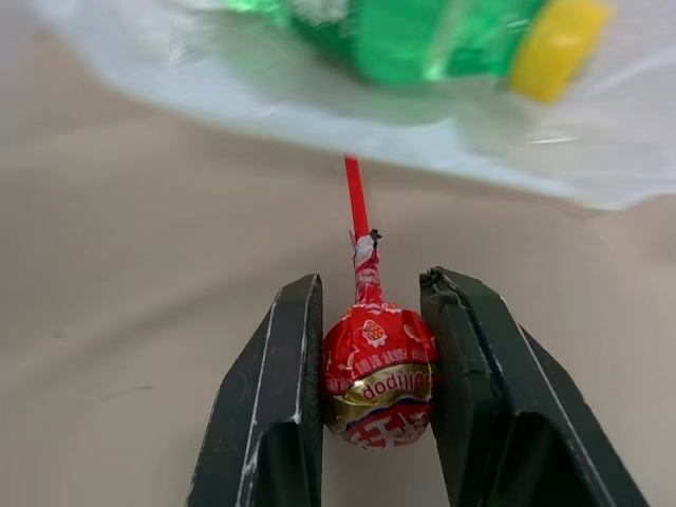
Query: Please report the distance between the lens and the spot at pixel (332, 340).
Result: Looks like 8.1 centimetres.
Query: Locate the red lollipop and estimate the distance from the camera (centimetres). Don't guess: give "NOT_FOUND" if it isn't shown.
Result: (378, 376), 7.3 centimetres
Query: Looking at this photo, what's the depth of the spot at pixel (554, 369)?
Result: 6.3 centimetres.
